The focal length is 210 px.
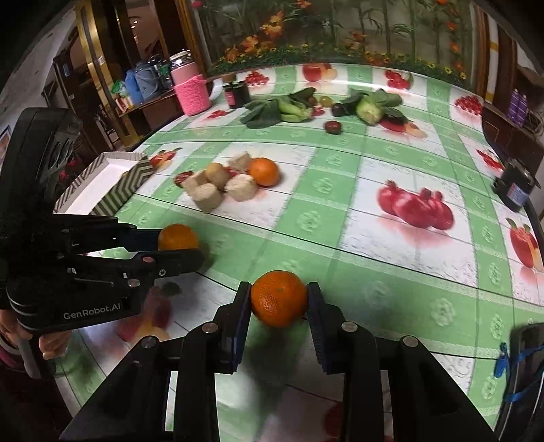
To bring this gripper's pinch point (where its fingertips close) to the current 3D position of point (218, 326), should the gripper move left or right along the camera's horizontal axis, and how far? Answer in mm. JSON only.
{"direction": "left", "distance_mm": 25}

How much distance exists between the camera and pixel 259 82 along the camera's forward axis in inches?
18.77

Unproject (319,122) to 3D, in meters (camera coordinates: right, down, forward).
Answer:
(0.067, -0.183, 0.304)

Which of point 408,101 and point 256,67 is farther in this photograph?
point 256,67

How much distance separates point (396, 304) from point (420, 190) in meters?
0.135

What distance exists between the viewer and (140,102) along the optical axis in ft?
3.975

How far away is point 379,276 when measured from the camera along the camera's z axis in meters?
0.141

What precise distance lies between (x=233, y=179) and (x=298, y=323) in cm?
15.5

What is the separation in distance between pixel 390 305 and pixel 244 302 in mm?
101

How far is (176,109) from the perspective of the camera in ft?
3.935

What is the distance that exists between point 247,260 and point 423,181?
0.210 m

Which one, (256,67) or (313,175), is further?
(256,67)

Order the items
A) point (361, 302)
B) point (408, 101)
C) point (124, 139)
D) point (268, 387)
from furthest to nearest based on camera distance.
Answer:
point (124, 139)
point (408, 101)
point (361, 302)
point (268, 387)

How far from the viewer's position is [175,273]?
132 mm

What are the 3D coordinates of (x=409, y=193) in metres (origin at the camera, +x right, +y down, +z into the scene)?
(0.137, -0.042, 0.185)

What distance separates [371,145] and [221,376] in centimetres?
30.3

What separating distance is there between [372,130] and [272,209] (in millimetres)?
219

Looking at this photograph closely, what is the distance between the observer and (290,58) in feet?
2.994

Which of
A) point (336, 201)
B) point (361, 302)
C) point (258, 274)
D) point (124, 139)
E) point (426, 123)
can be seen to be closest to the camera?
point (361, 302)

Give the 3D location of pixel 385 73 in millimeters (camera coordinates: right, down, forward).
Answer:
(246, -368, 326)

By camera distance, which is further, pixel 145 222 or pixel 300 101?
pixel 300 101

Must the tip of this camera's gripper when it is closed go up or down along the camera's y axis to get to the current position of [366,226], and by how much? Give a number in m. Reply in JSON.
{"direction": "up", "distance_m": 0.043}

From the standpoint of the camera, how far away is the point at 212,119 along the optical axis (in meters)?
0.397

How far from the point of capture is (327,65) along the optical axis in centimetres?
37.4

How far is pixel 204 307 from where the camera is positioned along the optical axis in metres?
0.145

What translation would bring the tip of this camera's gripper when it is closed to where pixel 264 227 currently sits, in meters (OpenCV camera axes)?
(-0.013, -0.042, 0.056)

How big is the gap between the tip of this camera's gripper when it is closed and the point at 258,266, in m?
0.039
